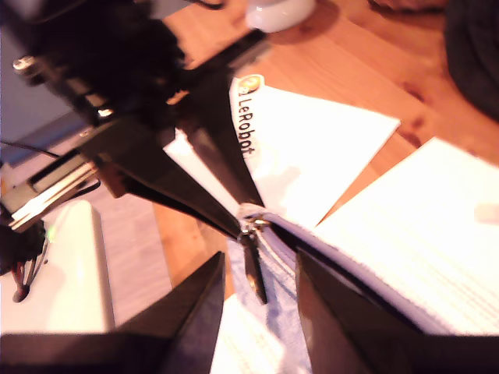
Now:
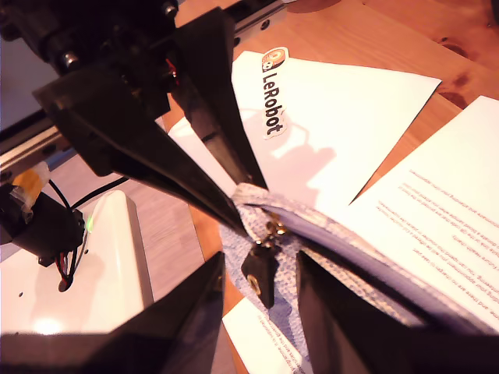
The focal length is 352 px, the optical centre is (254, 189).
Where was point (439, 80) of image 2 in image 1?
[399, 121]
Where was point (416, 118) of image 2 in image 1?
[377, 153]
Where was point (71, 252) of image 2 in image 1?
[29, 262]
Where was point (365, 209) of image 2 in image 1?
[328, 233]
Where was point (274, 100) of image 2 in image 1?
[248, 124]
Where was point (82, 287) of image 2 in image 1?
[39, 298]
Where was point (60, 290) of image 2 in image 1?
[15, 300]
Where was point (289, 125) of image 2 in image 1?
[261, 148]
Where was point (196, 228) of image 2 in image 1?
[163, 243]
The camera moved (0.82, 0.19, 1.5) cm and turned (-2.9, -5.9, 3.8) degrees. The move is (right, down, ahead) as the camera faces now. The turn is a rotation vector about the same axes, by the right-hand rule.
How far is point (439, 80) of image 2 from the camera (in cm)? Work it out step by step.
Same point in image 1: (399, 121)
Lens distortion: small
Without the rotation = (399, 121) rotated by (2.9, 5.9, -3.8) degrees = (440, 87)
Parallax in y = 87 - 80 = 7 px, too small to triangulate
Estimated depth ~ 34.4 cm
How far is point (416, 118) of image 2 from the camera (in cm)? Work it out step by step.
Same point in image 1: (377, 153)
Lens distortion: small
Without the rotation = (377, 153) rotated by (2.9, 5.9, -3.8) degrees = (417, 123)
Parallax in y = 123 - 118 = 5 px, too small to triangulate
Estimated depth ~ 33.0 cm
